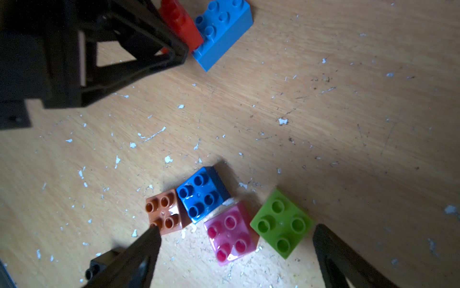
Q1. Range to the orange brick @ (168, 216)?
(A) 131 millimeters (B) 70 millimeters
A1. (A) 131 millimeters

Q2. will need to grip the pink brick @ (233, 239), how wide is it
(A) 33 millimeters (B) 9 millimeters (C) 17 millimeters
A2. (A) 33 millimeters

Q3. camera to the pink brick @ (233, 239) distance pls
(A) 118 millimeters (B) 171 millimeters (C) 246 millimeters (D) 82 millimeters
A3. (A) 118 millimeters

Q4. what is distance of the blue brick @ (226, 20) to the camera
(A) 69 millimeters (B) 140 millimeters
A4. (B) 140 millimeters

